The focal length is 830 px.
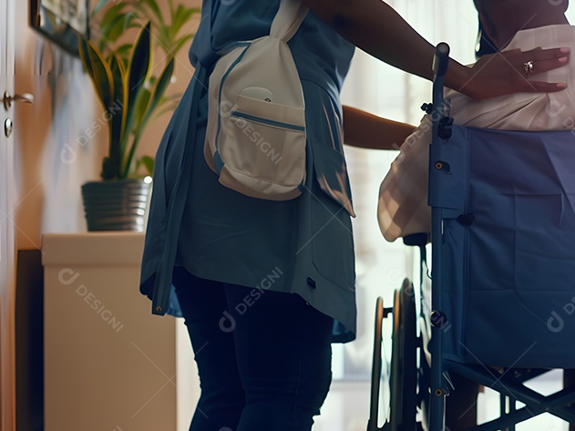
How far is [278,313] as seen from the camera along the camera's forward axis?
0.97 meters

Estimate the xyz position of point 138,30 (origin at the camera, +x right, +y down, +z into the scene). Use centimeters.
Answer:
(-67, -83, 376)

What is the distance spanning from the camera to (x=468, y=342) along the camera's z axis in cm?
123

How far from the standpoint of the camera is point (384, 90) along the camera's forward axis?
383 cm

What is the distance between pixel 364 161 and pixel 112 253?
5.70ft

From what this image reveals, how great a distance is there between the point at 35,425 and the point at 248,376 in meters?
1.67

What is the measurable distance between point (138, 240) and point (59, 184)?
62cm

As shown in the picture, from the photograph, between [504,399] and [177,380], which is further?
[177,380]

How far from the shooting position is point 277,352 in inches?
37.9

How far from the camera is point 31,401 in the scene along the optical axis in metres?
2.39

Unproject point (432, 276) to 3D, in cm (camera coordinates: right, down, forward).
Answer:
(21, 9, 121)

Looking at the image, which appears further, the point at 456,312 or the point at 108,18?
the point at 108,18

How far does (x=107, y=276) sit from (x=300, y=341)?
1.41 meters

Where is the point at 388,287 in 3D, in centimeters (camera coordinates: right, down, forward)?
(47, 33, 381)

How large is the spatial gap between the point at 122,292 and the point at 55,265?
0.20 meters

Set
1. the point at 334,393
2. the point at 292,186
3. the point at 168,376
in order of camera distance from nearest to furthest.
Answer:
the point at 292,186
the point at 168,376
the point at 334,393

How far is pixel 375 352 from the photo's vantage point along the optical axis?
147 cm

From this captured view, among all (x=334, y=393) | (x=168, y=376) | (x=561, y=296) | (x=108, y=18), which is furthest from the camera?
(x=334, y=393)

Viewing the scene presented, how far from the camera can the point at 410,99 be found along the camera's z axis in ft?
12.4

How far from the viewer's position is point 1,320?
2145 mm

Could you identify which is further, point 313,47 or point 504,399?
point 504,399

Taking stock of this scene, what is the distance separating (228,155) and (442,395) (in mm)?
496

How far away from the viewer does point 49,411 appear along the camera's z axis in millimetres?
2261
